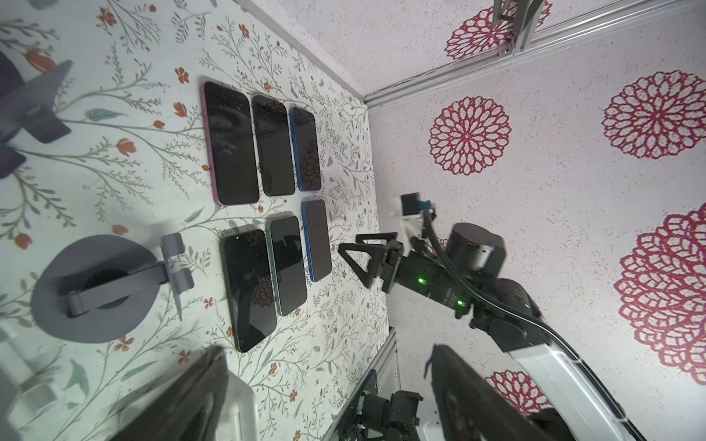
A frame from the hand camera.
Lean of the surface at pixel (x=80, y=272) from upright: 89 deg
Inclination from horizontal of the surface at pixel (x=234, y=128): 2 deg
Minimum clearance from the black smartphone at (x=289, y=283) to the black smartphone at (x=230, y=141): 0.046 metres
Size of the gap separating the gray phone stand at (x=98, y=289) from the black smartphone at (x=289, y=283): 0.135 metres
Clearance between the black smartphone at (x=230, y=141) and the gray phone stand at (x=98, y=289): 0.070 metres
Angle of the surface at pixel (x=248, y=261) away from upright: 89 deg
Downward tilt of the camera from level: 26 deg
